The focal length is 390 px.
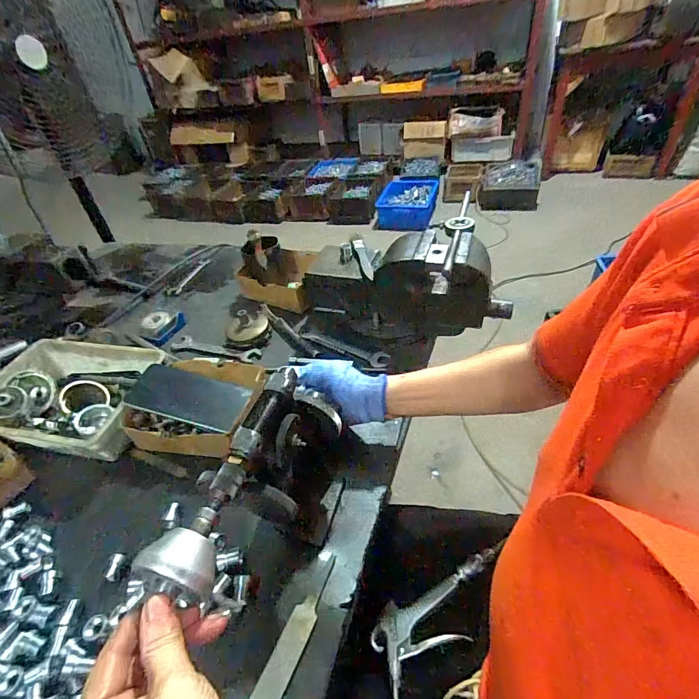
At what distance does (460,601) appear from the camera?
464 mm

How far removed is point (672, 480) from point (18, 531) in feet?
2.06

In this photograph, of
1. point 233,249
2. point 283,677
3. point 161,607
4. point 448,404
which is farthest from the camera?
point 233,249

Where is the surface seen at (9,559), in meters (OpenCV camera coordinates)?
(-0.373, 0.230, 0.430)

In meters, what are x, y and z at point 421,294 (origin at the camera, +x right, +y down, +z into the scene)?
(0.112, -0.087, 0.614)

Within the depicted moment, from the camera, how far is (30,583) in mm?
415

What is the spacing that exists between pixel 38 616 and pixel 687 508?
538 mm

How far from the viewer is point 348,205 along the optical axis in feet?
8.07

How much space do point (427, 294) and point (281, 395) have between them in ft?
1.11

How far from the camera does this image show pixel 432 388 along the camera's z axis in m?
0.47

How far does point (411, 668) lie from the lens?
1.440 ft

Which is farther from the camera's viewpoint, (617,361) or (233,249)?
(233,249)

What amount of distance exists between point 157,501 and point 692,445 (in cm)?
51.8

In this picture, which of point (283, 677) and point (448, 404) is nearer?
point (283, 677)

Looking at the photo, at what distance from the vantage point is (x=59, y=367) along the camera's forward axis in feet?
2.17

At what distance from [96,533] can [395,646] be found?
14.83 inches

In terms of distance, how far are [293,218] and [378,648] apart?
269.6 centimetres

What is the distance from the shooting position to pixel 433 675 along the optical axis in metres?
0.43

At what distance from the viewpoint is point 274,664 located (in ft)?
1.14

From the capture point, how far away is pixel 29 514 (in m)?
0.48

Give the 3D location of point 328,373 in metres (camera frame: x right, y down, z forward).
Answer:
(-0.025, 0.029, 0.468)

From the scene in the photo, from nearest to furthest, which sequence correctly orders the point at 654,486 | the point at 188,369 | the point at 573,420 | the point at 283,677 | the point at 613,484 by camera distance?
the point at 654,486
the point at 613,484
the point at 573,420
the point at 283,677
the point at 188,369

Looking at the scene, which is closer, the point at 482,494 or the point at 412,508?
the point at 412,508
